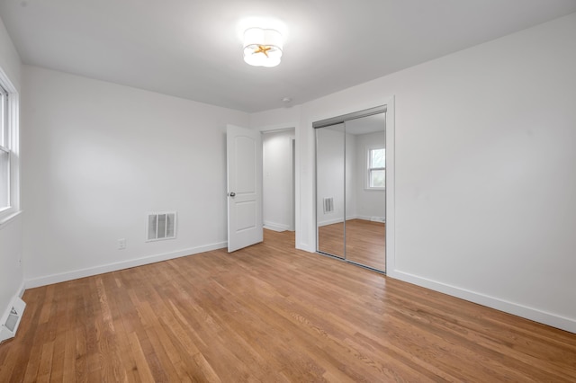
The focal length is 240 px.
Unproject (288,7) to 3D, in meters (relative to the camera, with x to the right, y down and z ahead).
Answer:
(0.00, -1.35, 1.72)

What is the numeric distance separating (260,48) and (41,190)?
9.45 feet

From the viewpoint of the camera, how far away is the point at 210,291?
2529 mm

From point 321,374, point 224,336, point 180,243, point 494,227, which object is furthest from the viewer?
point 180,243

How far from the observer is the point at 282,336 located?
70.7 inches

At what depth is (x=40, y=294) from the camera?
2449 millimetres

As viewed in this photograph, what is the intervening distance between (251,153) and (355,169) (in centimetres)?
183

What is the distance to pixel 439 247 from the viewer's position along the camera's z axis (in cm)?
251

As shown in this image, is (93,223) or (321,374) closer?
(321,374)

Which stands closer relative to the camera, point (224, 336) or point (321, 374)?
point (321, 374)

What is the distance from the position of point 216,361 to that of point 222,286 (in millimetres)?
1136

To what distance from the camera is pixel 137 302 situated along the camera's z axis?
2.31m

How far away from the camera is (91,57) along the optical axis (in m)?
2.40

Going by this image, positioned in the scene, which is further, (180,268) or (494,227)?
(180,268)

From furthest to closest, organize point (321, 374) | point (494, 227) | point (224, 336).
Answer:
point (494, 227) > point (224, 336) > point (321, 374)

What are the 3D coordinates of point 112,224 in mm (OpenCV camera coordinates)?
(-2298, 429, 3080)

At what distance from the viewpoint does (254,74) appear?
279 cm

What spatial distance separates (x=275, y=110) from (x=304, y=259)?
8.58ft

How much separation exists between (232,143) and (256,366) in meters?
3.11

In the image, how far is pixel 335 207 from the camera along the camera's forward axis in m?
3.78

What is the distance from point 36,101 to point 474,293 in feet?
16.5

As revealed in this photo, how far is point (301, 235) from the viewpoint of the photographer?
4.02 m

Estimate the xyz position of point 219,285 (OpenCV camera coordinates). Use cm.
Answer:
(-78, 107, 268)
